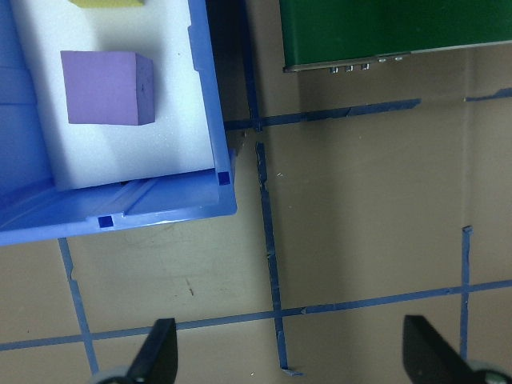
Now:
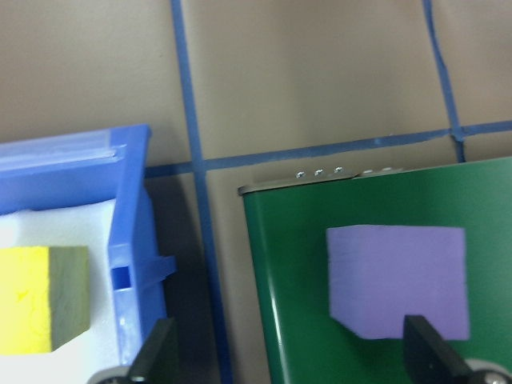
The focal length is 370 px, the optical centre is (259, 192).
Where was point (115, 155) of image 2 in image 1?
out of view
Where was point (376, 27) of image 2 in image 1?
out of view
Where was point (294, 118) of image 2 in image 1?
out of view
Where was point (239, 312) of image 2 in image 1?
[261, 14]
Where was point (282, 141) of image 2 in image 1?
out of view
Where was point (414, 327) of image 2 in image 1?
on the gripper
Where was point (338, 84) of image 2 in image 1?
out of view
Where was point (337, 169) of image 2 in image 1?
out of view
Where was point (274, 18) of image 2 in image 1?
out of view
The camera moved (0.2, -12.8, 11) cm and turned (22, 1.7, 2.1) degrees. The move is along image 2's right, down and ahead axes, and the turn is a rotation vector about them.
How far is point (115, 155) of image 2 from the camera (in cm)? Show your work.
Match in image 1: out of view, so can't triangulate
Depth by eye ~ 25.1 cm
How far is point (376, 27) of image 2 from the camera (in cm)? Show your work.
Match in image 1: out of view, so can't triangulate
Depth by eye ~ 35.8 cm
